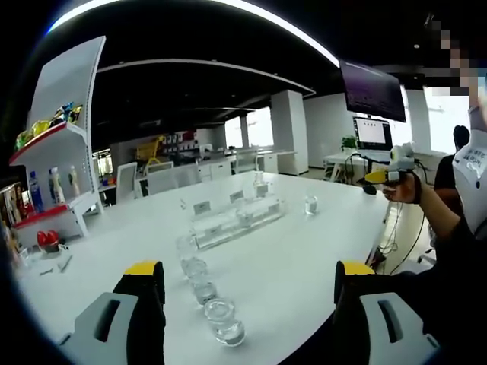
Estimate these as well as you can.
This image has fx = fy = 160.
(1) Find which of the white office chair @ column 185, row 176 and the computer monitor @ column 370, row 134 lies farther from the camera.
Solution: white office chair
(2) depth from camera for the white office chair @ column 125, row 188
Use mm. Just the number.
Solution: 1219
